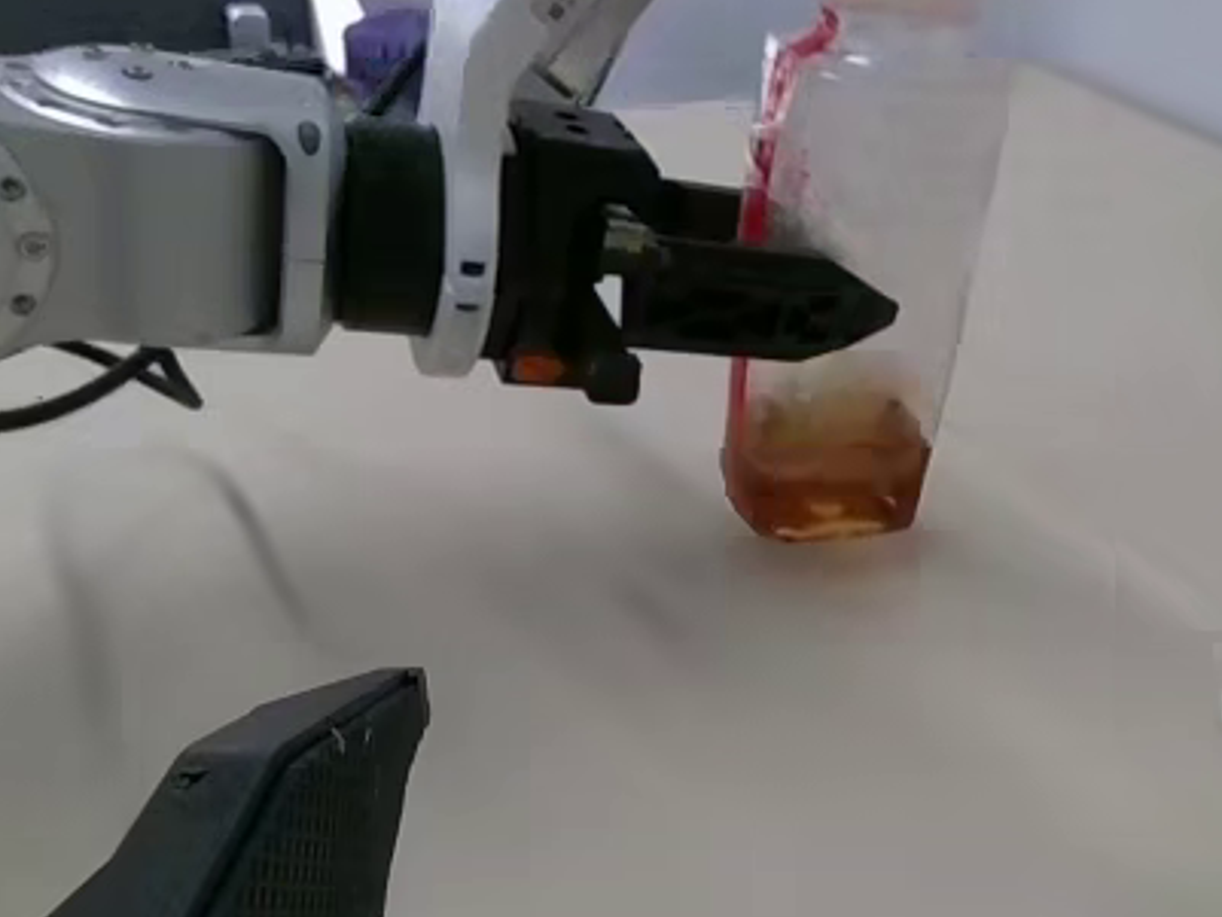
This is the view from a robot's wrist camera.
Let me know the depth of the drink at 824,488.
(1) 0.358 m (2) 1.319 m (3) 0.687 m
(1) 0.358 m

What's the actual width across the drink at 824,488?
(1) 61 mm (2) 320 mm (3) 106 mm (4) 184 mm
(1) 61 mm

